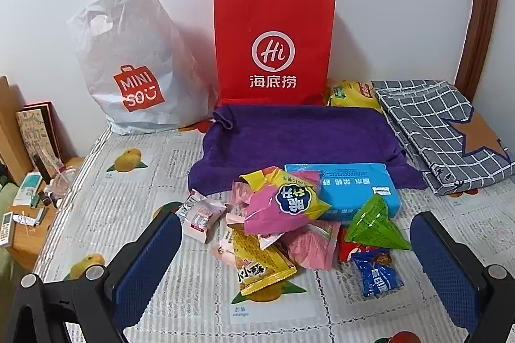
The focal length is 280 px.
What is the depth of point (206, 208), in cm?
36.9
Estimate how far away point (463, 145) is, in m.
0.523
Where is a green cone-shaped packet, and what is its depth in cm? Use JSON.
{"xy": [375, 227], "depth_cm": 31.0}
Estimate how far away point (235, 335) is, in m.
0.236
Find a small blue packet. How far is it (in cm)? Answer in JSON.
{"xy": [376, 274], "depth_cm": 28.7}
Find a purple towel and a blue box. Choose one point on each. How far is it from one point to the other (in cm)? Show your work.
Purple towel: pixel (301, 137), depth ~ 54.6 cm
Blue box: pixel (346, 189), depth ~ 35.9 cm
Difference in the image plane ~ 8.8 cm
Depth difference = 54.6 - 35.9 = 18.7 cm
Distance = sqrt(difference in the image plane**2 + depth difference**2) = sqrt(8.8**2 + 18.7**2) = 20.7 cm
